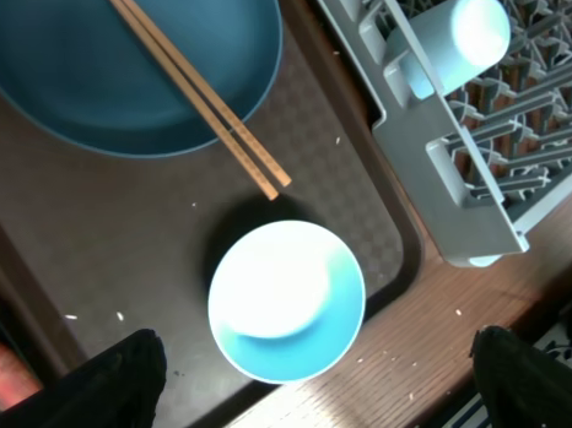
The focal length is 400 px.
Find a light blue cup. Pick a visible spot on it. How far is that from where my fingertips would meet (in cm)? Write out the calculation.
Where the fingertips would meet: pixel (311, 349), depth ≈ 9.5 cm
Light blue cup: pixel (284, 334), depth ≈ 34.1 cm
Ahead = object depth - fingertip depth = 34.1 - 9.5 = 24.6 cm
Right of the fingertips ≈ -2.6 cm
Down from the fingertips ≈ 7.4 cm
Straight-line distance = sqrt(ahead^2 + right^2 + down^2) = sqrt(24.6^2 + (-2.6)^2 + 7.4^2) = 25.8 cm
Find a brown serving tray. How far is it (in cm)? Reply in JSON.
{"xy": [107, 231], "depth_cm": 30.4}
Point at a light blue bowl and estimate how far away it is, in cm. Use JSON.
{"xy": [284, 359], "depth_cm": 32.0}
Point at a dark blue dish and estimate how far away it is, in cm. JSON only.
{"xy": [65, 60], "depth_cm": 29.8}
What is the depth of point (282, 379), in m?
0.296
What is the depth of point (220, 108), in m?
0.284
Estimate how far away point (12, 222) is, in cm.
28.4
